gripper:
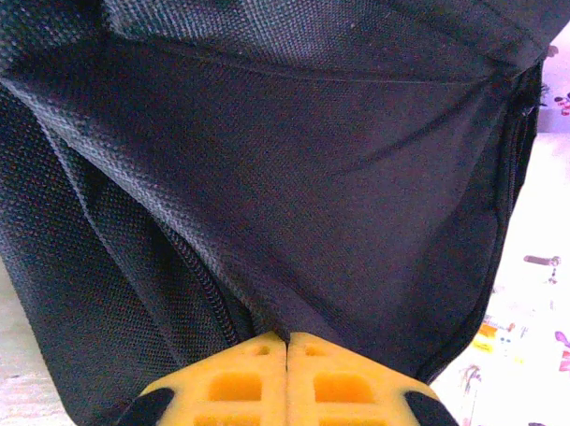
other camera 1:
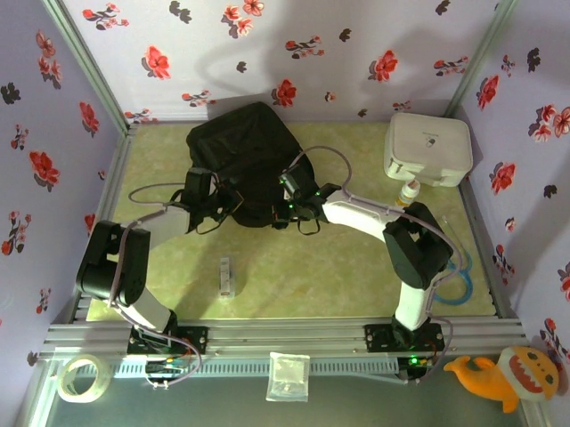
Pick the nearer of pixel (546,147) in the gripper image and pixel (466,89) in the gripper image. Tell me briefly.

Pixel (466,89) in the gripper image, I think.

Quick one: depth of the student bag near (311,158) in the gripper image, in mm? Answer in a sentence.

Its depth is about 149 millimeters.

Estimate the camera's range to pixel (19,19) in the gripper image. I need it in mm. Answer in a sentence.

I'd say 74 millimeters.

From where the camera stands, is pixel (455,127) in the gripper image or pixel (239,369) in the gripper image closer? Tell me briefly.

Pixel (239,369) in the gripper image, it seems.

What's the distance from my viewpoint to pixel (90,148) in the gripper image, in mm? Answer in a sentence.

It's about 82 millimeters away.

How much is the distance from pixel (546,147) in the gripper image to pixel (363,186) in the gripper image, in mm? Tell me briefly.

477 millimeters or so.

